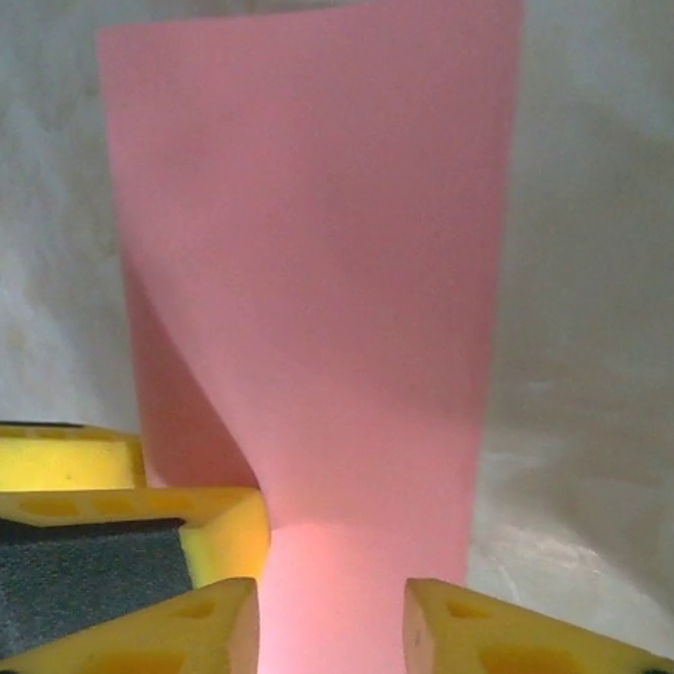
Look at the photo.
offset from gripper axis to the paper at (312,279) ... 0.4 cm to the left, 3.6 cm up
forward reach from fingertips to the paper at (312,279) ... 5.4 cm
